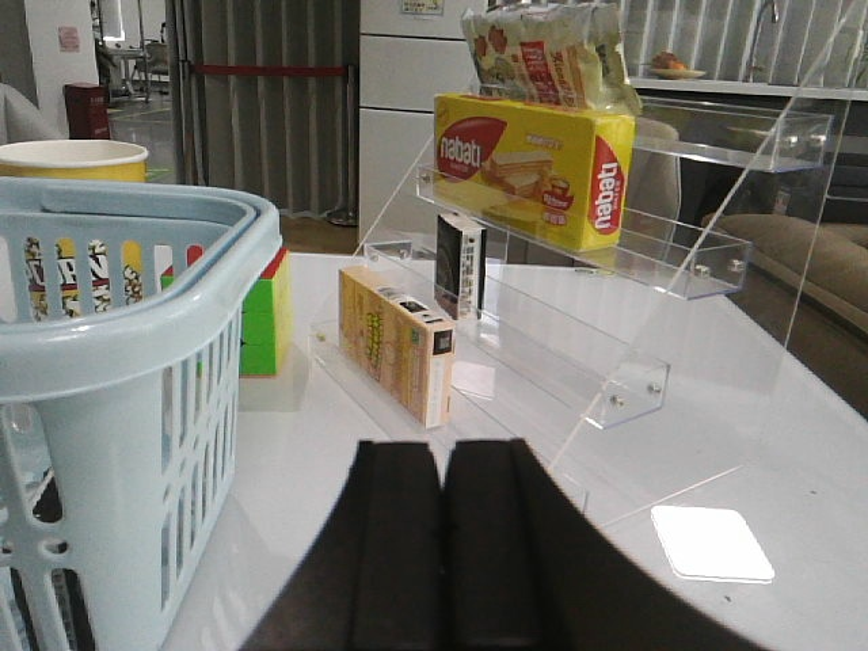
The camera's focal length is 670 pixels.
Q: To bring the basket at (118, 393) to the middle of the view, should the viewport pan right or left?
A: left
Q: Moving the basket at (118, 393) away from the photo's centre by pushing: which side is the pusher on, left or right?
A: right
